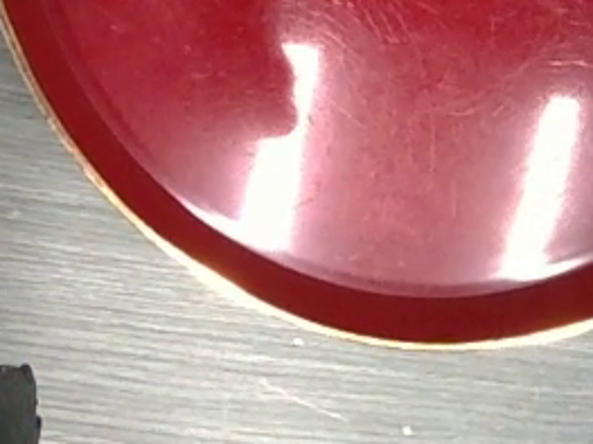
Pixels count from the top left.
Estimate the true distance between pixel <582, 100> and pixel <461, 402>. Use centimeters. Reply in plain English. Just about 11.9 cm.
how far is pixel <406, 82> from pixel <143, 291> in real life
Use centimeters. Reply in plain English. It comes to 11.3 cm.
Please determine how far apart pixel <578, 107> and pixel <562, 46> are. Use centimeters. Reply in plain English. Approximately 2.2 cm.
Let me know the depth of pixel <143, 291>. Use centimeters. Reply in plain English. Roughly 33.2 cm.
What distance separates pixel <578, 107> from the camera? Use centimeters. Reply in plain English. I'd estimate 33.3 cm.
What's the camera's distance to pixel <461, 402>? Use centimeters. Reply in plain English. 36.2 cm from the camera.
Can you tell how far pixel <562, 46> is from the camera? Use centimeters. Reply in plain English. Close to 32.7 cm.
In this picture, how far from the camera is pixel <406, 82>? Use centimeters. Reply in plain English. The camera is 32.3 cm from pixel <406, 82>.
